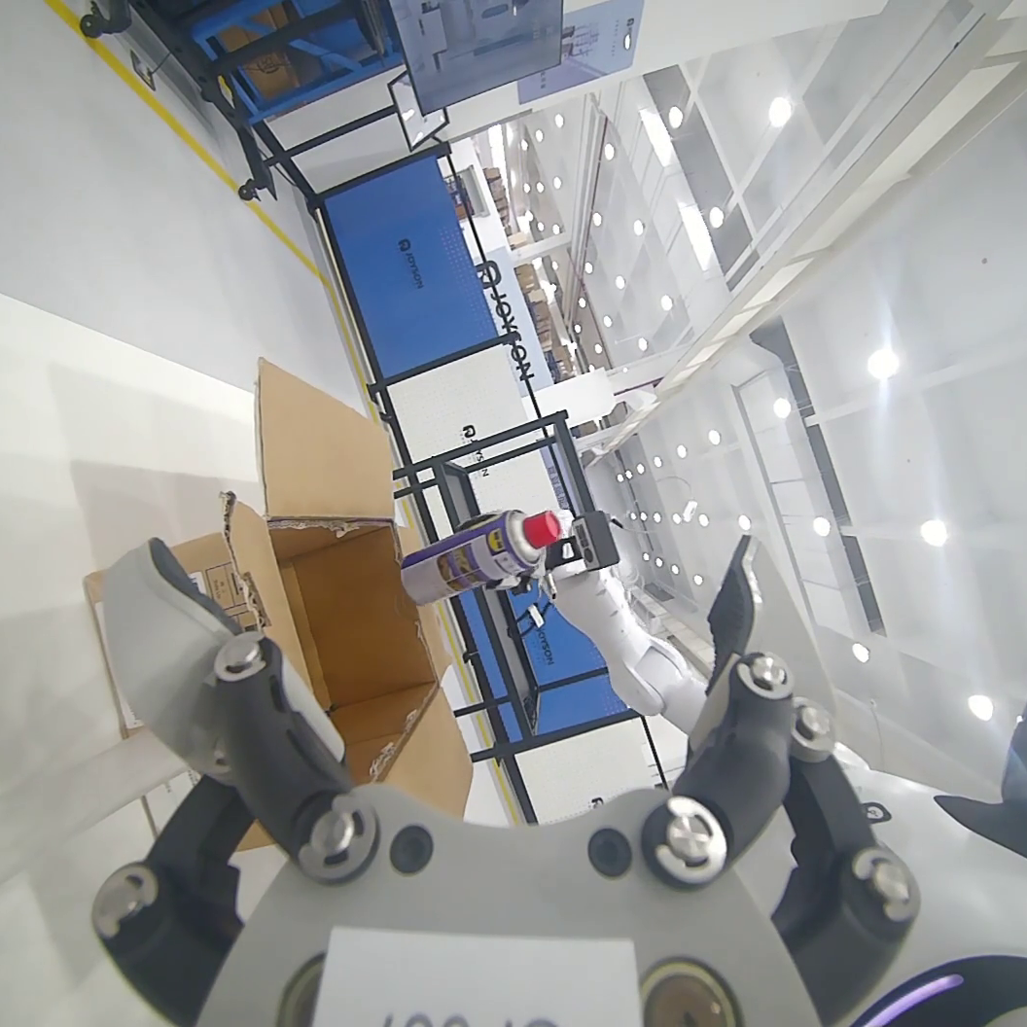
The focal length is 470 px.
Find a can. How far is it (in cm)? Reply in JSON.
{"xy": [499, 547], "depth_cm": 47.3}
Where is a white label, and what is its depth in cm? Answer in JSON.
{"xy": [382, 978], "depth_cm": 4.8}
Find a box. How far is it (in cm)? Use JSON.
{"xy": [313, 572], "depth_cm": 63.3}
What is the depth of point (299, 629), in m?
0.603
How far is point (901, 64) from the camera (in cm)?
304.1
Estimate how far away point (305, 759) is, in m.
0.073
